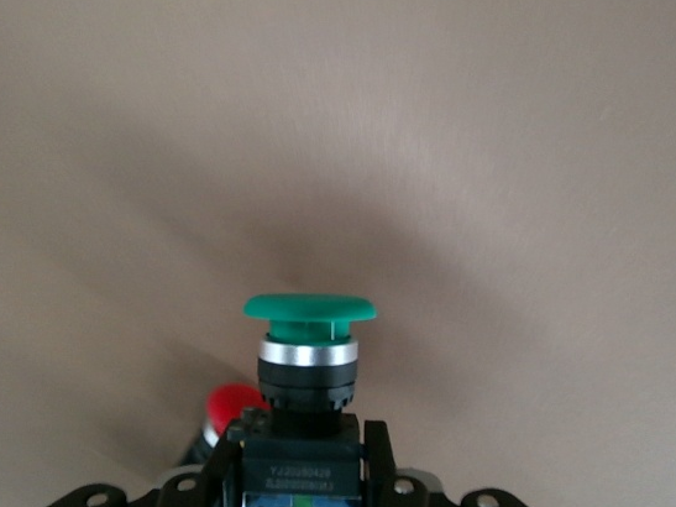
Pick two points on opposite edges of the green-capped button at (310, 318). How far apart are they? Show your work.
Physical span ≈ 1.4 cm
Endpoints: (310, 294), (310, 344)
Span in the image = 344 - 294 = 50 px
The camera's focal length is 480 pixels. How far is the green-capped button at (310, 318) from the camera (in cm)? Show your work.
Distance = focal length × physical span / span in the image = 480 × 1.4 / 50 = 13.4 cm
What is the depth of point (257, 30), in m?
0.208
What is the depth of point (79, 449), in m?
0.251
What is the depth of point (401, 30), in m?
0.206
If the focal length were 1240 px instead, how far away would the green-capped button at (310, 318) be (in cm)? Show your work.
Distance = focal length × physical span / span in the image = 1240 × 1.4 / 50 = 34.7 cm
